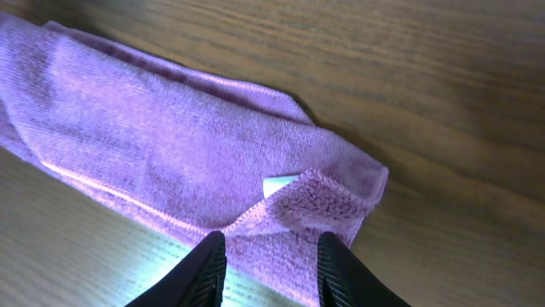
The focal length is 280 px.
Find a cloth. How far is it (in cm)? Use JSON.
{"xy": [165, 136], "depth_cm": 18.6}
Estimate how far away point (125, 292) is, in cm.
18.2
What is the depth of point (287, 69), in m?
0.191
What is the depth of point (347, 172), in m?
0.163
